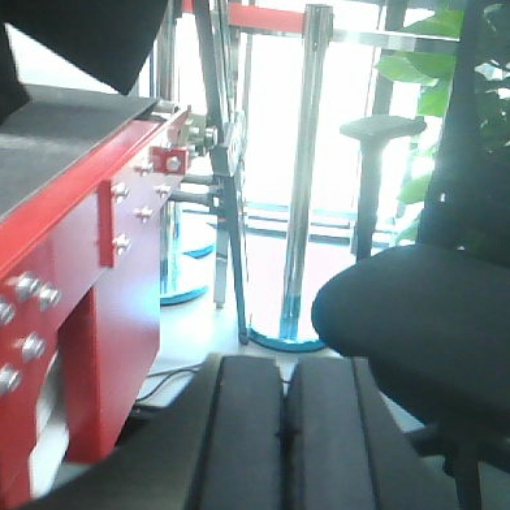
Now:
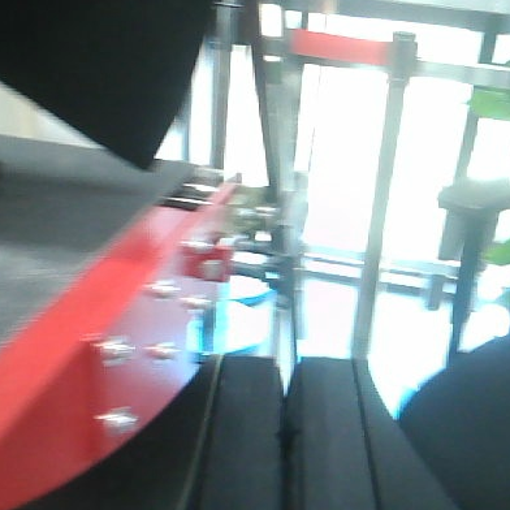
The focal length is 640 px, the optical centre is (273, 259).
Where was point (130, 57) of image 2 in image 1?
[117, 10]
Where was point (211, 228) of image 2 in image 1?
[178, 138]
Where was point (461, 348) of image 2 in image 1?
[371, 255]
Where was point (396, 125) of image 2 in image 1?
[316, 83]
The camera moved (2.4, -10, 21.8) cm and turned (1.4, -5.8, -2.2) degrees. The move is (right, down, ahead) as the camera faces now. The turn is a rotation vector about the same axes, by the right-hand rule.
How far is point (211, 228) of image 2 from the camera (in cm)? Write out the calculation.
In image 1: (178, 138)
Lens distortion: small
Without the rotation = (178, 138) rotated by (-1.4, 5.8, 2.2) degrees = (248, 153)
Disparity in y = 153 - 228 = -75 px
Pixels from centre = 153 - 259 = -106 px
Depth = (focal length * move down - pixels from centre * move ahead) / disparity = (640 * (-10) - (-106) * 21.8) / (-75) = (-6400 - (-2310.8)) / (-75) = -4089.2 / (-75) = 54.5 cm
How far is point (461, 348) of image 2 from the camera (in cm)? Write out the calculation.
In image 1: (371, 255)
Lens distortion: small
Without the rotation = (371, 255) rotated by (-1.4, 5.8, 2.2) degrees = (438, 276)
Disparity in y = 276 - 348 = -72 px
Pixels from centre = 276 - 259 = 17 px
Depth = (focal length * move down - pixels from centre * move ahead) / disparity = (640 * (-10) - 17 * 21.8) / (-72) = (-6400 - 370.6) / (-72) = -6770.6 / (-72) = 94.0 cm
